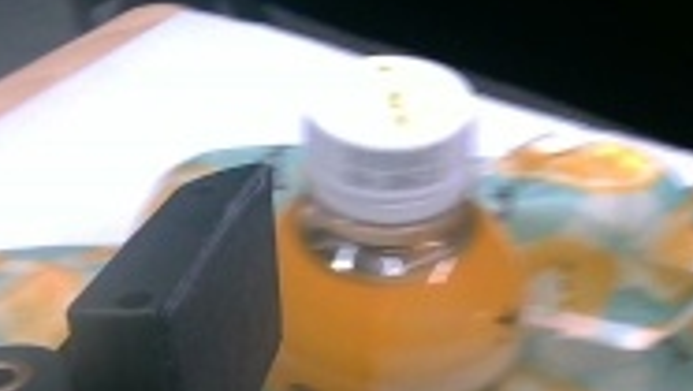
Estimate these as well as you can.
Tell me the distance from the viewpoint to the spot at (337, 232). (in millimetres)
approx. 149 mm

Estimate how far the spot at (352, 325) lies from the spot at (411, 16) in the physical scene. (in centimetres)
approx. 124.5 cm

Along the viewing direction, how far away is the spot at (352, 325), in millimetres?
approx. 151 mm

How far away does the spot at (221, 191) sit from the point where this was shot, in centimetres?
approx. 10.0 cm

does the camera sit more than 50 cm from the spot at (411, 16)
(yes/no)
yes

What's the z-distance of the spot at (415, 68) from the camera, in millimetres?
approx. 150 mm

